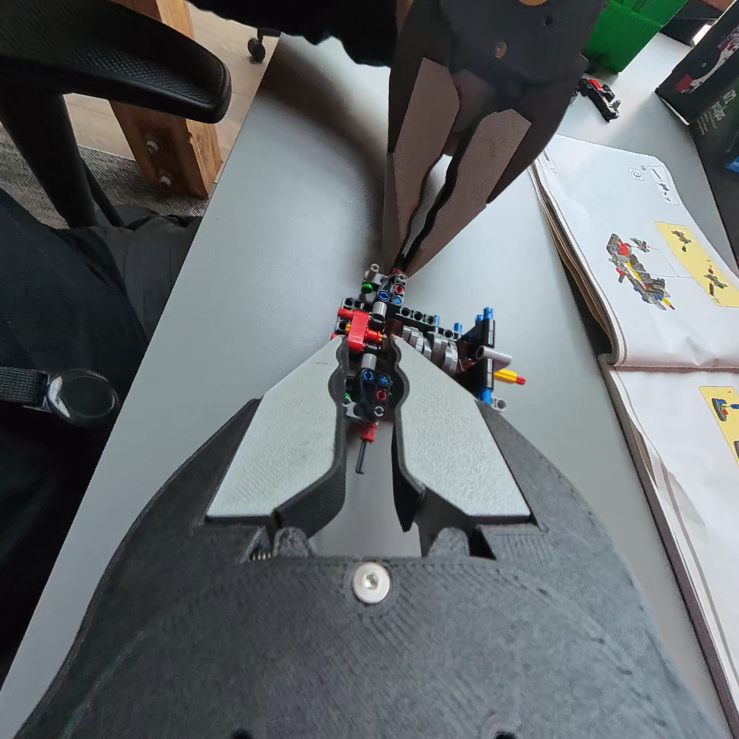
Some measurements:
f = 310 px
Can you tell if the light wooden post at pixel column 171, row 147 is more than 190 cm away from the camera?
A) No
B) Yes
A) No
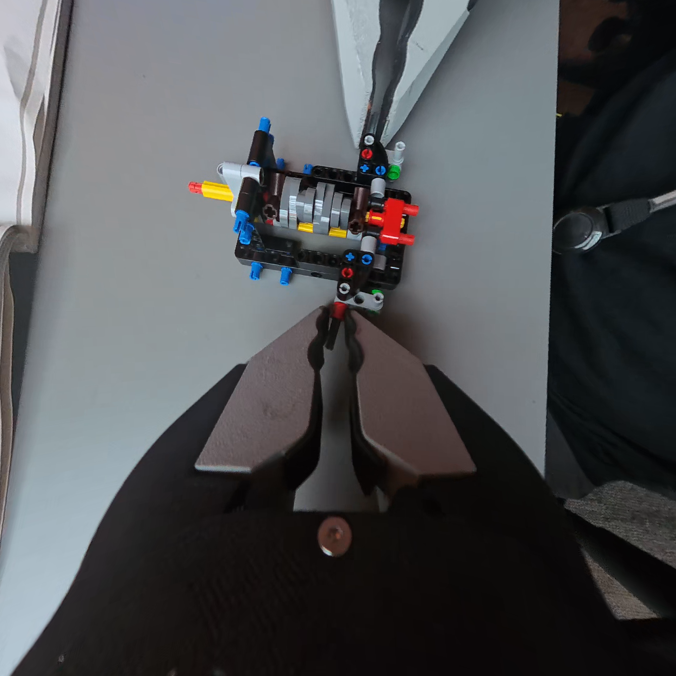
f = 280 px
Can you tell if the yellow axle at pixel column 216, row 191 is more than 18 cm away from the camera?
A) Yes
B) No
B) No
